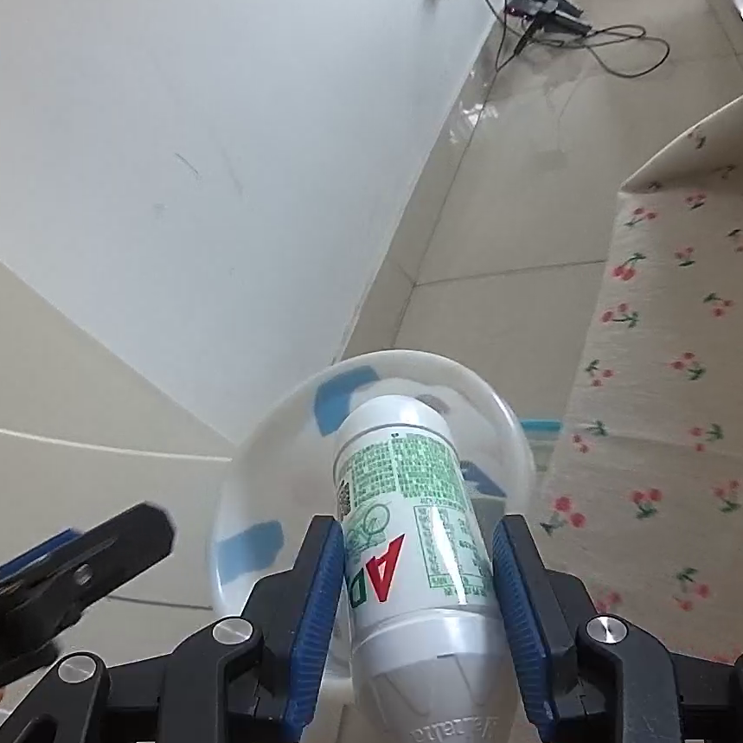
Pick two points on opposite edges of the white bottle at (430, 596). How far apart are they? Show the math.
Physical size ≈ 2.9 cm
Edge pixels: (349, 612), (492, 584)
Apparent size = √((492 − 349)² + (612 − 584)²) = 146 px
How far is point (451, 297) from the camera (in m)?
0.775
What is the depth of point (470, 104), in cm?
102.8
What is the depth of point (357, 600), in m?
0.100
